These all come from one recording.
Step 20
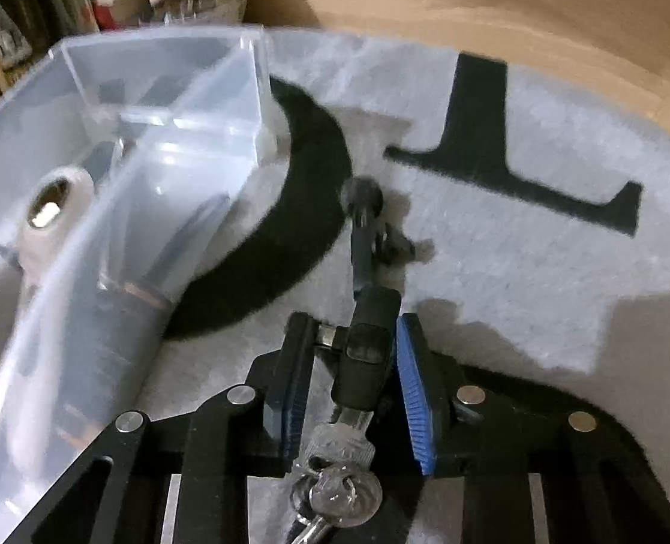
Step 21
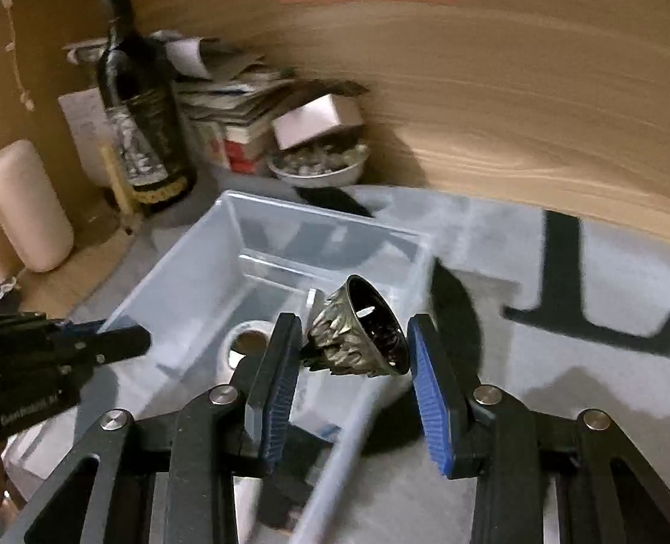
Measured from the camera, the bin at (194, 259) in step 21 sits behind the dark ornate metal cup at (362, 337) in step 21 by 14.6 cm.
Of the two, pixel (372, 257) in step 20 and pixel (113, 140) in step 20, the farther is pixel (113, 140) in step 20.
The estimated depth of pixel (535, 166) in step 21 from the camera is 34.3 cm.
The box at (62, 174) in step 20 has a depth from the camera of 14.7 cm.
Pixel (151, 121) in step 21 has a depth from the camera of 29.1 cm.
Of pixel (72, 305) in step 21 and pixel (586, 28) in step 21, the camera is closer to pixel (586, 28) in step 21.
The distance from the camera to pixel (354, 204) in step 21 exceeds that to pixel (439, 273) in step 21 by 6.0 cm.
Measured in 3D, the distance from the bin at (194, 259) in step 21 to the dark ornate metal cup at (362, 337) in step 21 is 18.5 cm.
